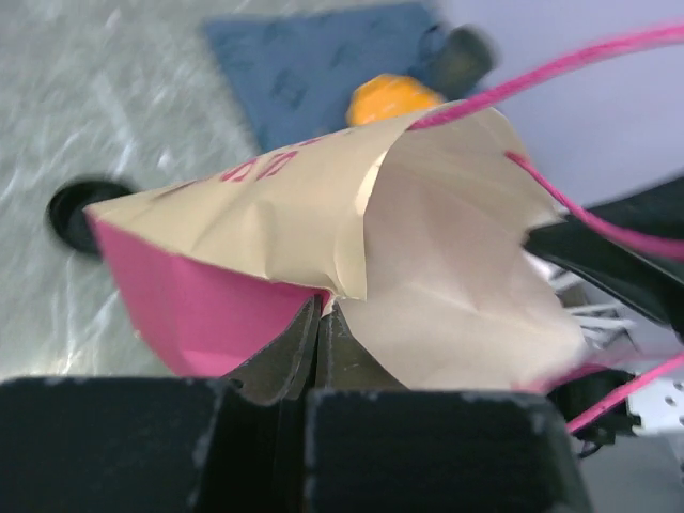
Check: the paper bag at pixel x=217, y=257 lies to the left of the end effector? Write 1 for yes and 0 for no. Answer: 1
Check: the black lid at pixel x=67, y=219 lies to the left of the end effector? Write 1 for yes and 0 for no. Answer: 1
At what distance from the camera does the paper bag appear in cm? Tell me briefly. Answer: Close to 14.5 cm.
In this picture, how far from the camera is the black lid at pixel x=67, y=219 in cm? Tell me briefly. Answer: The depth is 41.1 cm.
